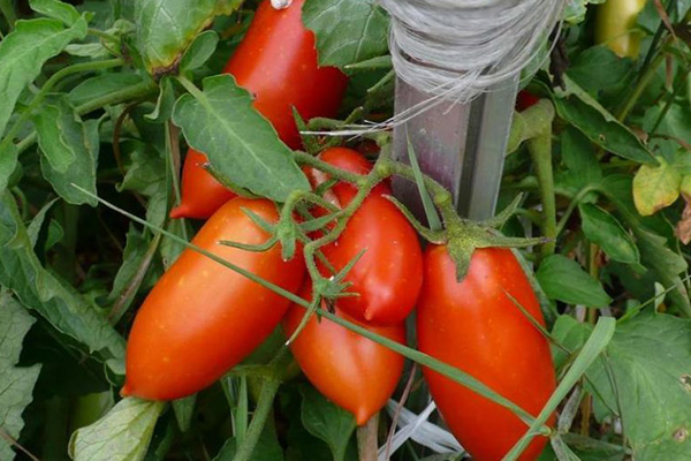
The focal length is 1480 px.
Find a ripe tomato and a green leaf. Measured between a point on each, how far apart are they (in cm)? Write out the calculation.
Ripe tomato: at (207, 308), depth ≈ 52.3 cm
Green leaf: at (237, 140), depth ≈ 52.9 cm
Offset in the image plane ≈ 6.1 cm
Depth offset = 52.9 - 52.3 = 0.6 cm
Straight-line distance = sqrt(offset in the image plane^2 + depth offset^2) = sqrt(6.1^2 + 0.6^2) = 6.1 cm
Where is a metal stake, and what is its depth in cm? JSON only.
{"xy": [456, 146], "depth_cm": 53.2}
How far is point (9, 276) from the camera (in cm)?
59.1
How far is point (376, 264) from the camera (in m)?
0.511
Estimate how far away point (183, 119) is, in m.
0.545
